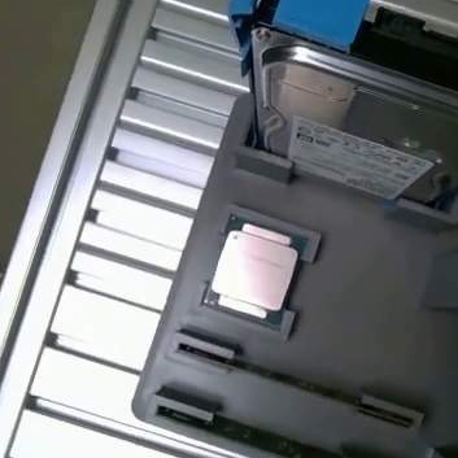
In the real world, how wide is the square silver processor chip at (256, 267) in centimetres? Tell me briefly. -> To fit around the square silver processor chip at (256, 267), the fingers should spread 4.1 centimeters.
